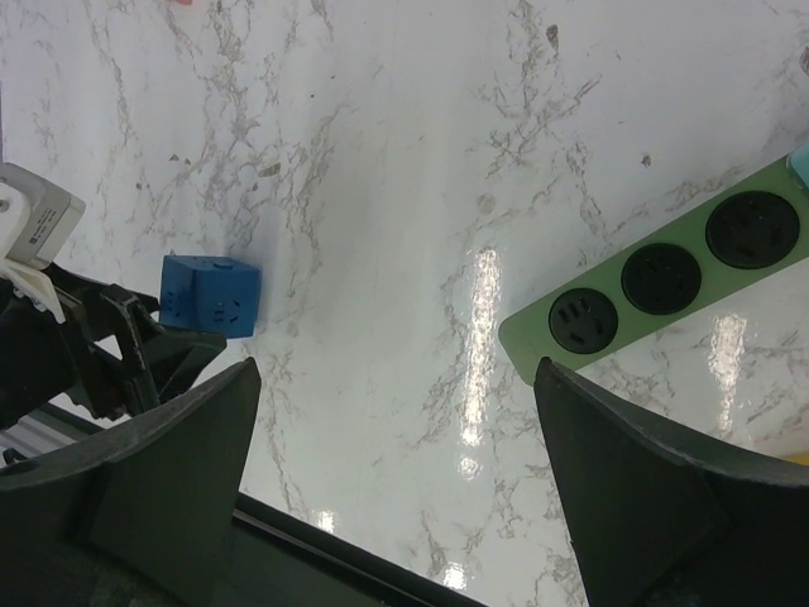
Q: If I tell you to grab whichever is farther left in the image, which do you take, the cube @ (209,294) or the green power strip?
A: the cube
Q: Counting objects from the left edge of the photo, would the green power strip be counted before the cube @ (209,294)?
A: no
